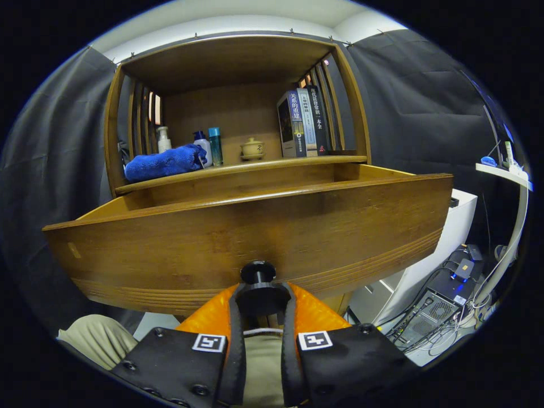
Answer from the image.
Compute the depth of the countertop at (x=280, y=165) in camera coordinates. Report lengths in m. 0.311 metres
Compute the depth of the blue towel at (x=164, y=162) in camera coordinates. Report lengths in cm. 30.3 centimetres
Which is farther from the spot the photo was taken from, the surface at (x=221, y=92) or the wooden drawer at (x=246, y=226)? the surface at (x=221, y=92)
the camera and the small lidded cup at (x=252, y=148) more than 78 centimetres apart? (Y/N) N
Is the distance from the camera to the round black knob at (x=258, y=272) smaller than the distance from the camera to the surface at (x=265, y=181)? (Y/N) Y
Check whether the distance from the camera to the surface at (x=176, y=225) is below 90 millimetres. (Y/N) N
